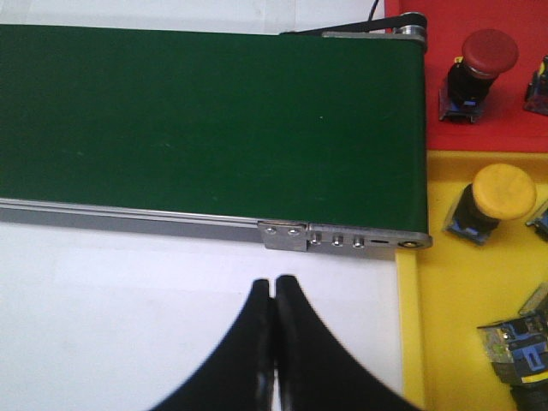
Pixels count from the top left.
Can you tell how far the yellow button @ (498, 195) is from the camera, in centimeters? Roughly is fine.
27 centimeters
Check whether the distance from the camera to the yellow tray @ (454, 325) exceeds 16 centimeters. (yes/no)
Yes
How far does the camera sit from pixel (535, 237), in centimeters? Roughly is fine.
33 centimeters
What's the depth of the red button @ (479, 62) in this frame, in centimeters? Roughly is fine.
30 centimeters
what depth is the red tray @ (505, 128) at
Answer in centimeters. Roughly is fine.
36 centimeters
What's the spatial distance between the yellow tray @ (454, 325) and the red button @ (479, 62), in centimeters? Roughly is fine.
19 centimeters
